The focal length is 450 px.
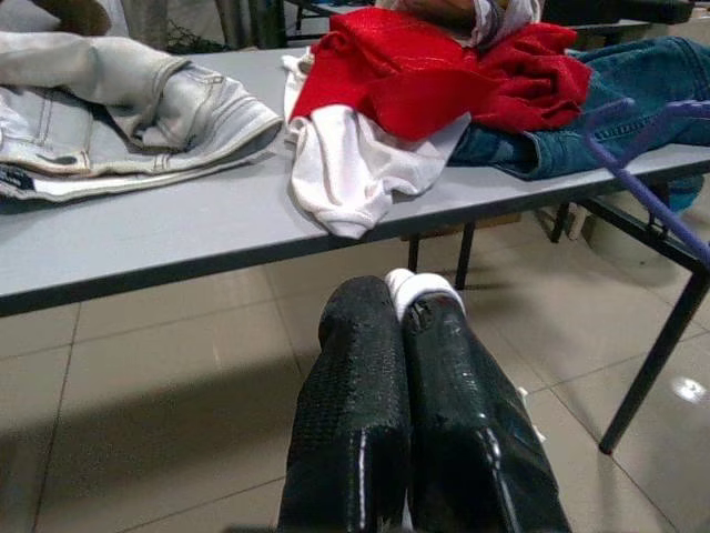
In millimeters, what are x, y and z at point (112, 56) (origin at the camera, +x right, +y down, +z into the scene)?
(-233, -200, 422)

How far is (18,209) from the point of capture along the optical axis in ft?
1.201

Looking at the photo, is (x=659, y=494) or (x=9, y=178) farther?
(x=659, y=494)

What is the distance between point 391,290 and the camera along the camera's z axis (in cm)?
8.9

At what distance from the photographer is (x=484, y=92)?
395 mm

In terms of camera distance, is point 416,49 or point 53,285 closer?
point 53,285

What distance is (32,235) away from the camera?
0.341m

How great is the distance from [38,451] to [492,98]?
1.074 metres

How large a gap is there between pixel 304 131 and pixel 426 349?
1.258 ft

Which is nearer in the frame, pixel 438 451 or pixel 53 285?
pixel 438 451

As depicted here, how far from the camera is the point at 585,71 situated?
443mm

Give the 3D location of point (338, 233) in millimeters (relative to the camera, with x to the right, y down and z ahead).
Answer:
(-15, -26, 357)

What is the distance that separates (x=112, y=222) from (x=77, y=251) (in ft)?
0.124

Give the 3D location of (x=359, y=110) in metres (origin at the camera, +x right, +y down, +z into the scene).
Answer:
(0.002, -0.146, 0.418)

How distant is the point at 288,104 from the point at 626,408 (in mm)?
866

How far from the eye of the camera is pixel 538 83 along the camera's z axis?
1.410ft

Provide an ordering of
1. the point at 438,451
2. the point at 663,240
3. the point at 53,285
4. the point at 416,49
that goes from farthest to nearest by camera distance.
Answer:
the point at 663,240 > the point at 416,49 > the point at 53,285 > the point at 438,451

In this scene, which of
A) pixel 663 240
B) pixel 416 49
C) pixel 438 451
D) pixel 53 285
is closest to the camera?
pixel 438 451

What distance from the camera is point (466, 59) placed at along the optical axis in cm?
42.6

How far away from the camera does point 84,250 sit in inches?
13.02

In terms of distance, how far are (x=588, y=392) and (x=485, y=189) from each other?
33.71 inches

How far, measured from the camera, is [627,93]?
471mm

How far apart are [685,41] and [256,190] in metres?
0.467
